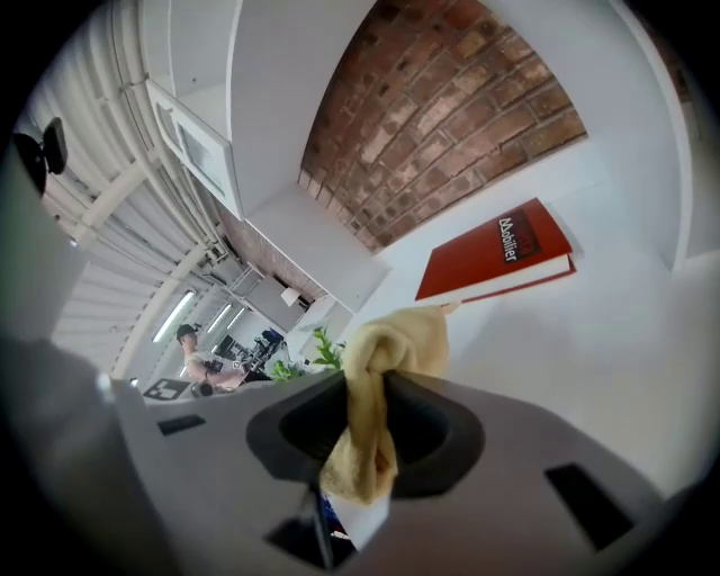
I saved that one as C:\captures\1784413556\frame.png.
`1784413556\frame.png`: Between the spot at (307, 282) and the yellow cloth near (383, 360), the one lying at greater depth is the spot at (307, 282).
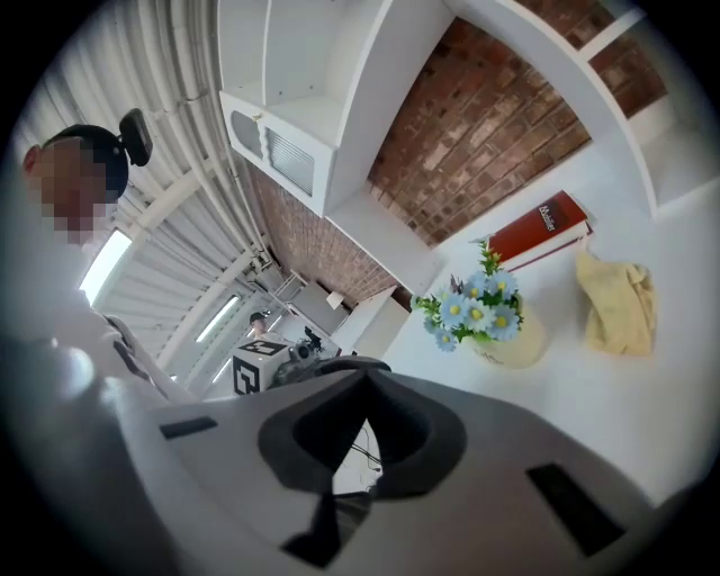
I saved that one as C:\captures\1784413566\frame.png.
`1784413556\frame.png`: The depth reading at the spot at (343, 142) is forty-three centimetres.
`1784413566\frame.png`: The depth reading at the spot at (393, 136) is fifty-two centimetres.
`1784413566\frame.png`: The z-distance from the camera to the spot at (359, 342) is one hundred seventeen centimetres.
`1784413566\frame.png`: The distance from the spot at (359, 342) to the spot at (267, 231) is two hundred forty-two centimetres.
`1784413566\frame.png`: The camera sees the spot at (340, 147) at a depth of thirty-six centimetres.
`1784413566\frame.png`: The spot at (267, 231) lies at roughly two hundred forty-eight centimetres from the camera.
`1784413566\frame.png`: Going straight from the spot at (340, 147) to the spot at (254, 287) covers four hundred thirty-two centimetres.
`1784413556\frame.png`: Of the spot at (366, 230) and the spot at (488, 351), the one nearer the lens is the spot at (488, 351).
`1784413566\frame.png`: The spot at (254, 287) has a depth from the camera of three hundred seventy-five centimetres.
